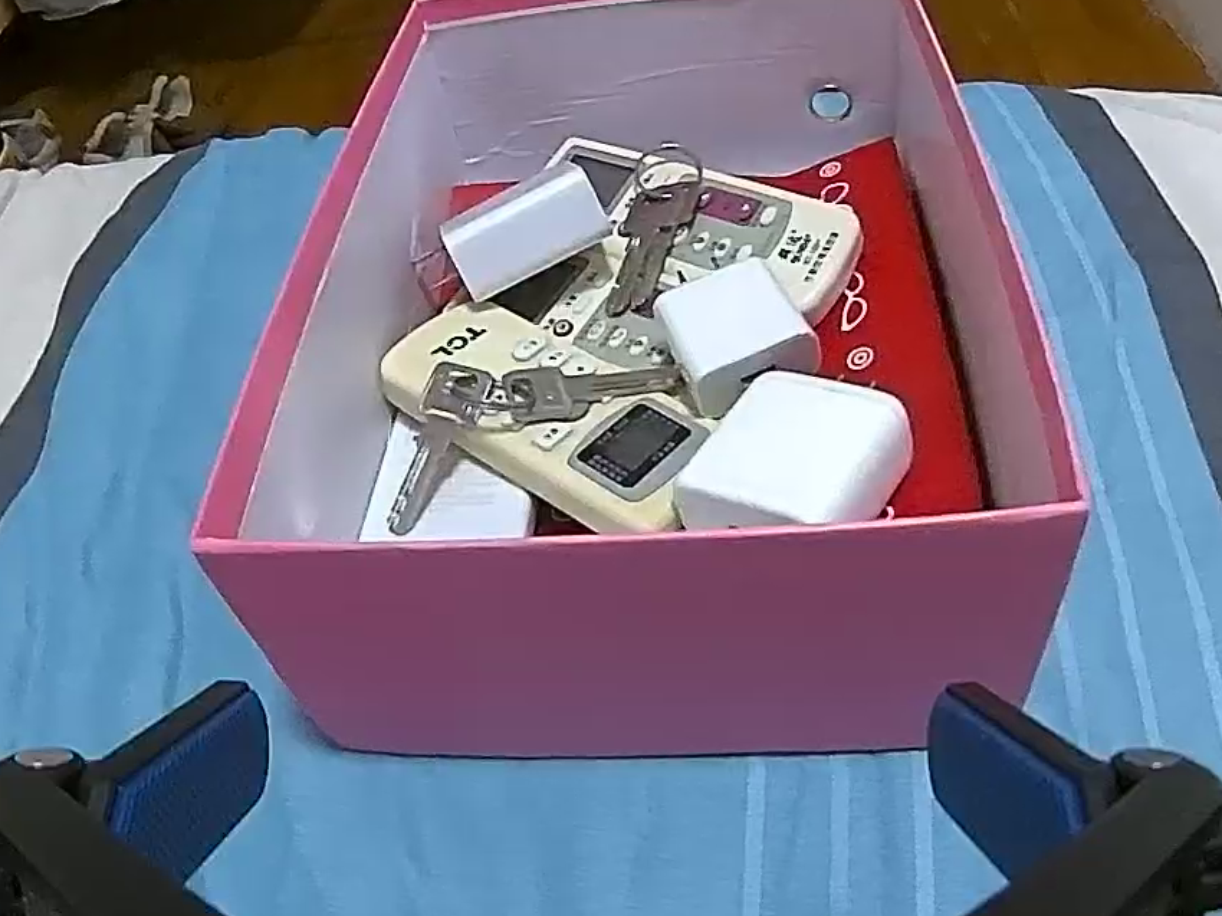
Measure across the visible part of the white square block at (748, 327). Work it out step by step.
Real size ≈ 4.1 cm
Edges: (677, 360), (794, 307)
Size in the image = √((794 - 677)² + (360 - 307)²) = 128 px
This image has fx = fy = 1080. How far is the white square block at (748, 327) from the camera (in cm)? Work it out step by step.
Distance from the camera = focal length · real size / size in the image = 1080 · 4.1 / 128 = 34.6 cm
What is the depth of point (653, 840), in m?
0.28
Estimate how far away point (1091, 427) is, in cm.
34.7
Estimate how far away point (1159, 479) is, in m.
0.33
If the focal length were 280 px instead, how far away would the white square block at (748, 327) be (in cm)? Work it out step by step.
Distance from the camera = focal length · real size / size in the image = 280 · 4.1 / 128 = 9.0 cm
